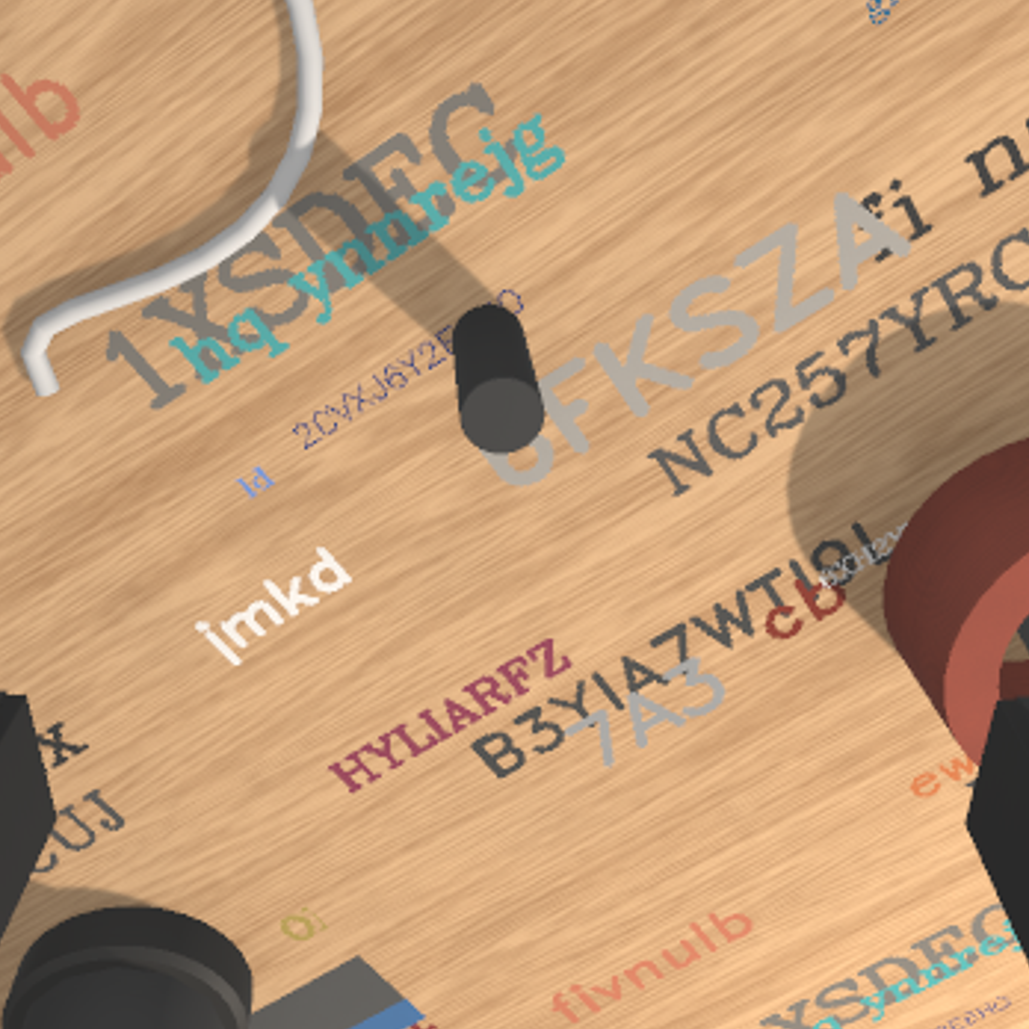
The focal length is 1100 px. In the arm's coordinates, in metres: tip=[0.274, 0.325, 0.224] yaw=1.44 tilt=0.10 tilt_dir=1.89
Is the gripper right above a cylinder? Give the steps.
Cylinder: at (495, 379)
Spot straight below the gripper: (442, 196)
Offset right in the image ≈ 0.011 m
Offset up in the image ≈ -0.034 m
Image right, in the arm's axes = (cos(yaw), sin(yaw)) = (cos(1.44), sin(1.44)) = (0.130, 0.991)
Image up, in the arm's axes = (-sin(yaw), cos(yaw)) = (-0.991, 0.130)
Move = offset right × image right + offset up × image up = 0.011 × (0.130, 0.991) + (-0.034) × (-0.991, 0.130) = (0.035, 0.006) m
Goal = tip + move = (0.274, 0.325) + (0.035, 0.006) = (0.309, 0.331) m
Distance to move = √(0.035² + 0.006²) = 0.036 m
Lined up (within 0.02 m)? 0.036 ≥ 0.02, so no
